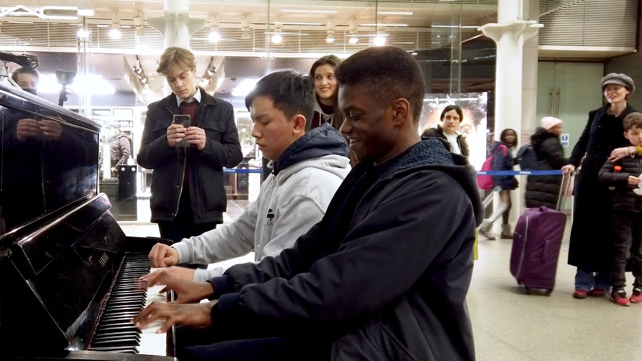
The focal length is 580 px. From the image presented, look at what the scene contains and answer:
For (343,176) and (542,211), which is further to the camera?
(542,211)

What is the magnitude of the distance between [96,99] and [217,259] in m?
11.5

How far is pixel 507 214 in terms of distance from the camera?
25.9 feet

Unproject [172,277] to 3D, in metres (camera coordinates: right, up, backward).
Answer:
(-0.41, -0.27, -1.57)

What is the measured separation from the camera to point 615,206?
4466 mm

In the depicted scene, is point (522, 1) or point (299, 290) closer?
point (299, 290)

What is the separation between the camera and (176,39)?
7175 mm

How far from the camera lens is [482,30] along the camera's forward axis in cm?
792

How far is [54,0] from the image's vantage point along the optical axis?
5.99 metres

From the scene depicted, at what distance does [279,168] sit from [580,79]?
11.3 m

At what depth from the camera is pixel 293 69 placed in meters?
2.05

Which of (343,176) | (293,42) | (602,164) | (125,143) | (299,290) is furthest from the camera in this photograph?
(125,143)

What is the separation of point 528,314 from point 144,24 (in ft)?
22.3

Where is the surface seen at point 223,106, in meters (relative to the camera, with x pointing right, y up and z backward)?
(-0.54, 0.41, -3.19)

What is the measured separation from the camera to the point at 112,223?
2196 millimetres

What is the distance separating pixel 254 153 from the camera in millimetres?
8281

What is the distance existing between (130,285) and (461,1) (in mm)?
6549

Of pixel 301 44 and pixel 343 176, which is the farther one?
pixel 301 44

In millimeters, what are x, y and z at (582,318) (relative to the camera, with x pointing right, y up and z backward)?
(1865, -981, -4115)

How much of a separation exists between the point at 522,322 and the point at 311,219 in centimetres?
284

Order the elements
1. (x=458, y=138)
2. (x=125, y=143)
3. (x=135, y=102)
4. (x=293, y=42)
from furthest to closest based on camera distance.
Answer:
(x=135, y=102), (x=125, y=143), (x=293, y=42), (x=458, y=138)

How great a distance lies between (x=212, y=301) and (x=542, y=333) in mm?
3058

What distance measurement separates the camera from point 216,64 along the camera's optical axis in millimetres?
10051
